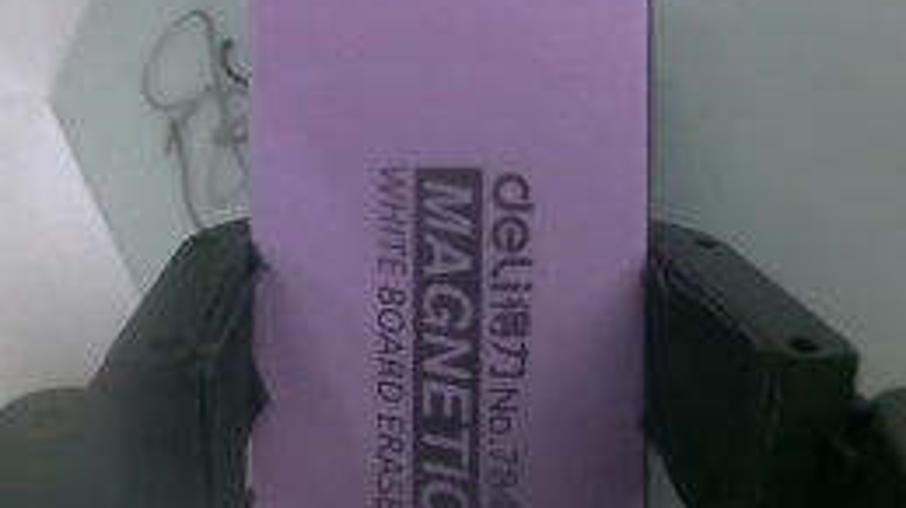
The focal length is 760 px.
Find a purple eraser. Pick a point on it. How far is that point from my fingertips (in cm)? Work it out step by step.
Where the fingertips would meet: pixel (436, 275), depth ≈ 11.2 cm
Purple eraser: pixel (446, 120), depth ≈ 8.3 cm
Ahead = object depth - fingertip depth = 8.3 - 11.2 = -2.9 cm
Right of the fingertips ≈ -0.1 cm
Down from the fingertips ≈ -1.8 cm
Distance = √(ahead² + right² + down²) = √((-2.9)² + (-0.1)² + (-1.8)²) = 3.4 cm
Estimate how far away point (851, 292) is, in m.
0.097
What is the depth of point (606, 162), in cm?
8.1
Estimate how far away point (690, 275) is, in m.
0.077
